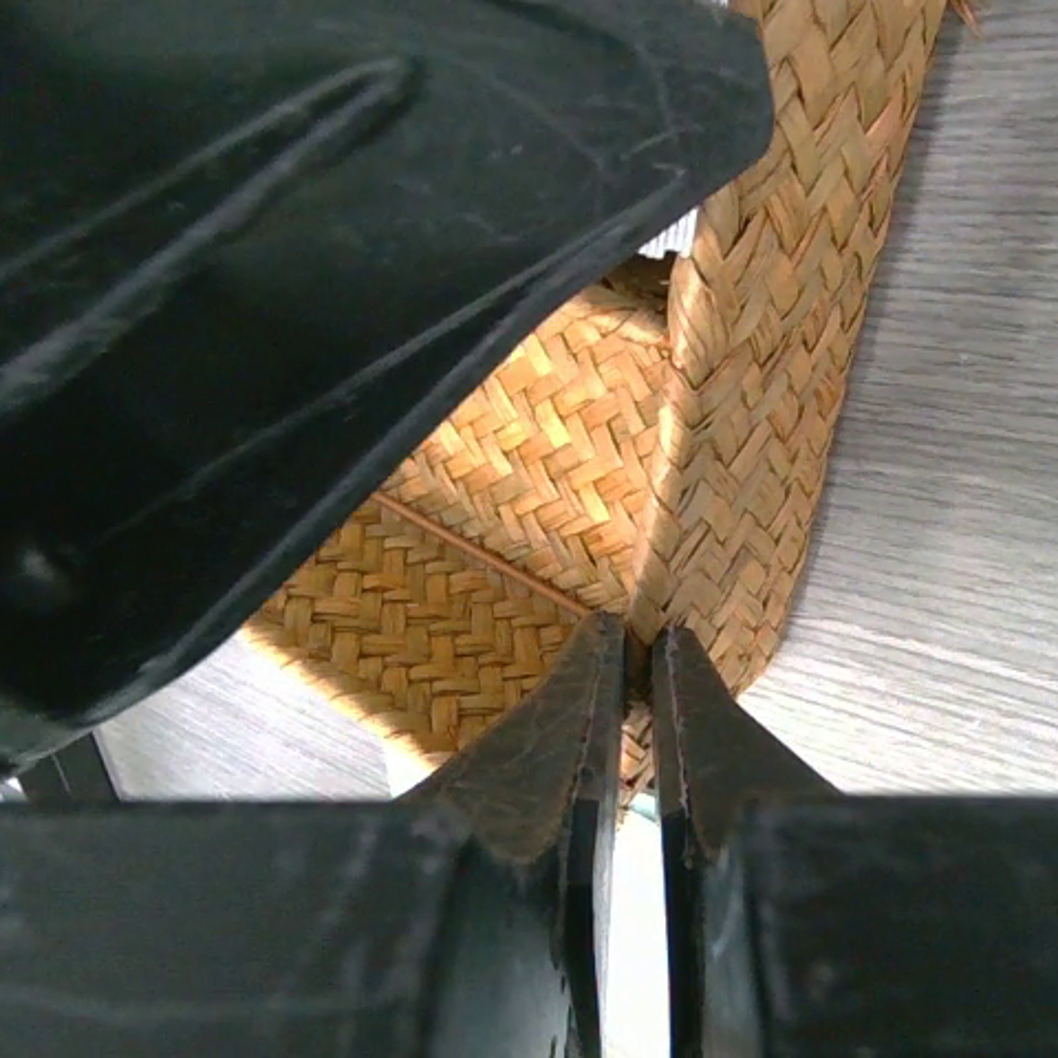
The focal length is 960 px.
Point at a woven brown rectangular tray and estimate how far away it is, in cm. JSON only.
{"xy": [609, 490], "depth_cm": 20.1}
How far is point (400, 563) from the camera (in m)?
0.215
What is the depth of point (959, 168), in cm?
14.8
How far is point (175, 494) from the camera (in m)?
0.075
